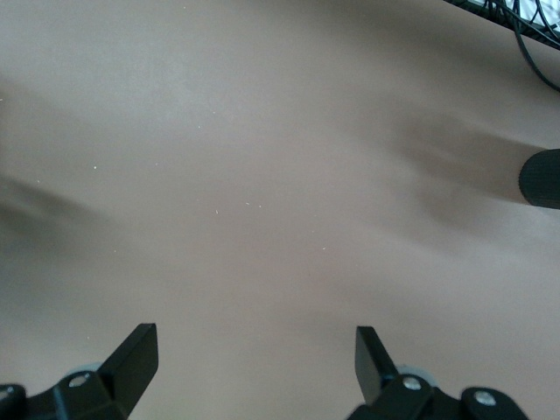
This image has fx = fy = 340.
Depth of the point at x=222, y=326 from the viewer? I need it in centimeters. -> Roughly 59.9 cm.
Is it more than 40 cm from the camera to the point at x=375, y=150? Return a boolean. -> True
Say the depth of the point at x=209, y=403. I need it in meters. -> Roughly 0.617 m from the viewpoint.
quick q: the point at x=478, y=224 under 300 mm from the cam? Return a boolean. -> False
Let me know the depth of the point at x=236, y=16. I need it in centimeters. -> I'd say 54.1 cm.
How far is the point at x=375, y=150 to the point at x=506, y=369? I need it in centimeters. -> Roughly 45.6 cm in a straight line.
